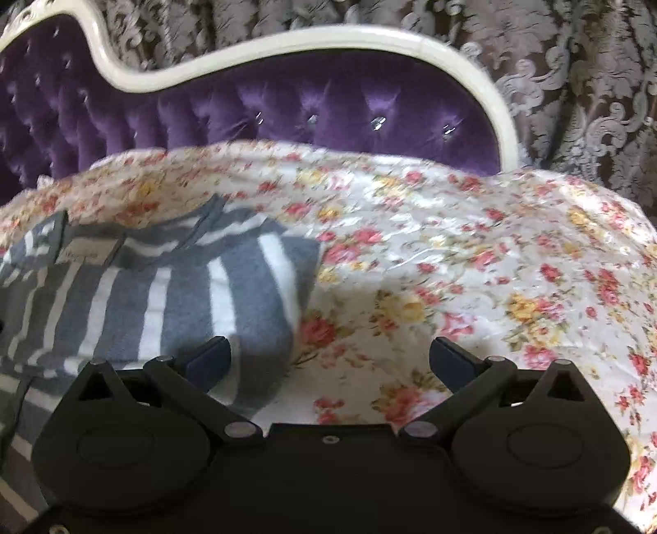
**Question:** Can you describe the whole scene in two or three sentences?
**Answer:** A robot gripper or hand-held gripper with black jaws is held over a bed with a floral sheet, where a grey and white striped garment lies on the left. Behind the bed is a tufted purple headboard with a pale frame. Patterned curtains hang in the background.

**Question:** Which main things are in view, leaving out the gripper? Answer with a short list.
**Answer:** striped garment, floral sheet, purple headboard, patterned curtains

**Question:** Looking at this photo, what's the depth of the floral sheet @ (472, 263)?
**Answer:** About 8.3 in

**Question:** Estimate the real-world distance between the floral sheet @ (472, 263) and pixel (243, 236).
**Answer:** About 6.8 in

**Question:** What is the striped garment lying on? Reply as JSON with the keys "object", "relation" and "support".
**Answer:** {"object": "striped garment", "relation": "on", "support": "floral sheet"}

